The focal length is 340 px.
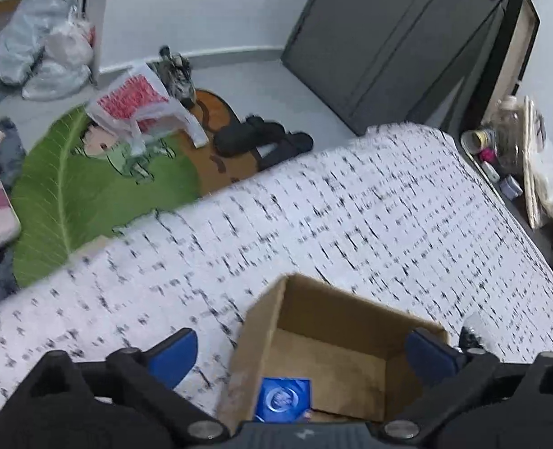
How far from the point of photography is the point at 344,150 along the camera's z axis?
490 mm

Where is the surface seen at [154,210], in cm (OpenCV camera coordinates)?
(-32.3, -4.1, 84.6)

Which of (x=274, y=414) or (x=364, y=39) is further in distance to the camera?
(x=364, y=39)

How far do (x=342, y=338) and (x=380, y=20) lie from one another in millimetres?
1280

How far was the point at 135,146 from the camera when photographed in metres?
0.899

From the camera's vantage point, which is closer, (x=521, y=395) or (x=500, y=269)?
(x=521, y=395)

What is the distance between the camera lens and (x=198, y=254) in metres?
0.319

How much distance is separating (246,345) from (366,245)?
0.223 metres

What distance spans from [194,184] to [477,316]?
78.5cm

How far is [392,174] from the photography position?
49.2 cm

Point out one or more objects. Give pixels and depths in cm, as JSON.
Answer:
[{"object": "green leaf mat", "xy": [64, 195], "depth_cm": 77.6}, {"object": "blue packet", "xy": [283, 400], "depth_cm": 24.1}, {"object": "open cardboard box", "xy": [330, 357], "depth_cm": 30.3}, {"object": "dark wardrobe", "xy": [398, 33], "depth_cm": 108.5}]

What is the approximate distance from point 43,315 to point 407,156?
571 mm

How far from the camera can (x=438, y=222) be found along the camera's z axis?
18.85 inches

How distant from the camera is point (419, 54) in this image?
1061mm

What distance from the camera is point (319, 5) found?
1.281 m

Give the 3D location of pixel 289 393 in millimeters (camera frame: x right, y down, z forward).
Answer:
(9, 136, 245)

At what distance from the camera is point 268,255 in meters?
0.350
